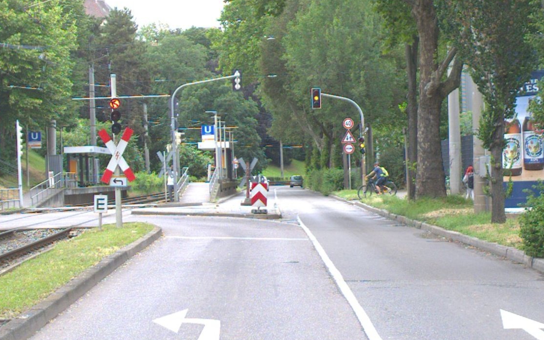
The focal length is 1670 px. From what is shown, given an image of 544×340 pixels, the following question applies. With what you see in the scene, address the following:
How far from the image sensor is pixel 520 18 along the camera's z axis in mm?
33473

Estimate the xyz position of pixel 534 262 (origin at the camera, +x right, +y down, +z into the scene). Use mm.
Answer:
(4062, 1419, 25843)

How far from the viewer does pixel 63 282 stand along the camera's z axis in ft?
65.3

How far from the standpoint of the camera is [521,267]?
25.2 metres

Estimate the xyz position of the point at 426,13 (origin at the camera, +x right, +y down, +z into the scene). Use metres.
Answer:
(4.55, -4.58, 49.39)

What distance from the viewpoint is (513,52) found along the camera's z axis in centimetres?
3348

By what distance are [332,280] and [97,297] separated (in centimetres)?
424

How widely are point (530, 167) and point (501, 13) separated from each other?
477 centimetres

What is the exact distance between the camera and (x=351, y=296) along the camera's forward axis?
1944 centimetres

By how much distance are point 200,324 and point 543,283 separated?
707 centimetres

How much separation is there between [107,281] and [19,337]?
7.23m

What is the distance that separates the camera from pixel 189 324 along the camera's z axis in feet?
53.3

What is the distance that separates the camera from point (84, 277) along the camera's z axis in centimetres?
2072

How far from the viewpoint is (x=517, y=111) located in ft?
112

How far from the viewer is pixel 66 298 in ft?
58.0

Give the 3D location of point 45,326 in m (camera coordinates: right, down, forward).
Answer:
(-2.08, 1.43, 15.27)
